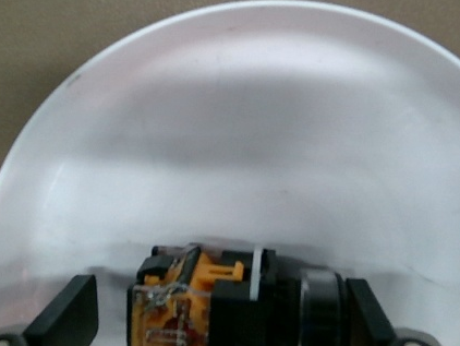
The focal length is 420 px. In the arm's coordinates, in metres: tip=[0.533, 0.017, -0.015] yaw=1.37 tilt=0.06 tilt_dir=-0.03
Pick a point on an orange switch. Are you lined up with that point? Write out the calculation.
Orange switch: at (229, 323)
Spot straight below the gripper: (224, 288)
Error right in the image ≈ 0.003 m
Error up in the image ≈ 0.012 m (measured parallel to the ground, though from here the point appears below the landing spot)
Image right, in the arm's axes = (cos(yaw), sin(yaw)) = (cos(1.37), sin(1.37)) = (0.199, 0.980)
Image up, in the arm's axes = (-sin(yaw), cos(yaw)) = (-0.980, 0.199)
Move = error right * image right + error up * image up = 0.003 * (0.199, 0.980) + 0.012 * (-0.980, 0.199) = (-0.011, 0.005) m
New position = tip + move = (0.533, 0.017) + (-0.011, 0.005) = (0.522, 0.022) m
Distance to move = sqrt((-0.011)^2 + 0.005^2) = 0.012 m
Lined up (within 0.02 m)? 0.012 < 0.02, so yes
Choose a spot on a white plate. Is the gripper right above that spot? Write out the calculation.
White plate: at (271, 90)
Spot straight below the gripper: (224, 288)
Error right in the image ≈ 0.017 m
Error up in the image ≈ 0.078 m
Image right, in the arm's axes = (cos(yaw), sin(yaw)) = (cos(1.37), sin(1.37)) = (0.199, 0.980)
Image up, in the arm's axes = (-sin(yaw), cos(yaw)) = (-0.980, 0.199)
Move = error right * image right + error up * image up = 0.017 * (0.199, 0.980) + 0.078 * (-0.980, 0.199) = (-0.073, 0.032) m
New position = tip + move = (0.533, 0.017) + (-0.073, 0.032) = (0.460, 0.049) m
Distance to move = sqrt((-0.073)^2 + 0.032^2) = 0.080 m
Lined up (within 0.02 m)? 0.080 >= 0.02, so no
